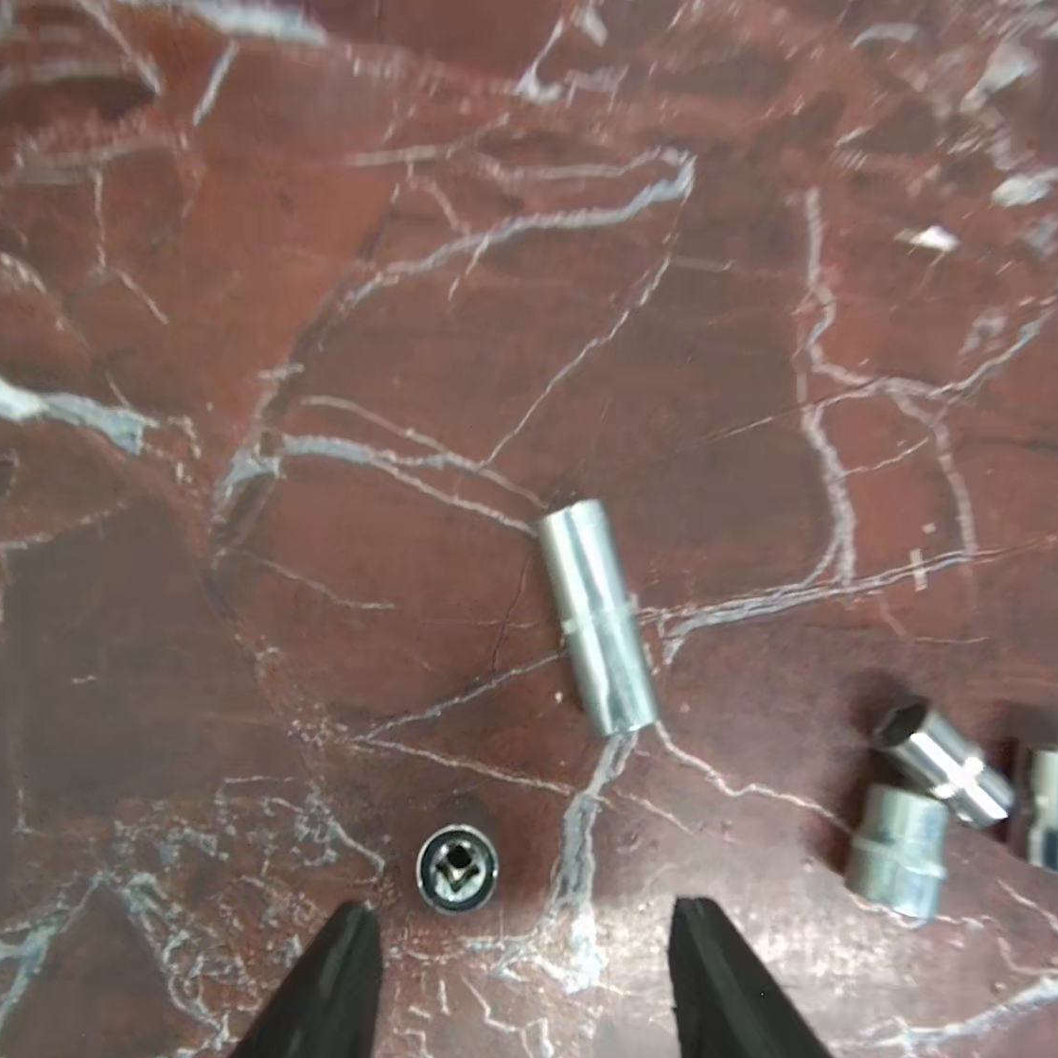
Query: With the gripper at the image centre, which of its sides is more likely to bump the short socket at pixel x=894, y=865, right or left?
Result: right
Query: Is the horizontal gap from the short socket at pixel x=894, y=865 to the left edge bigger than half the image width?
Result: yes
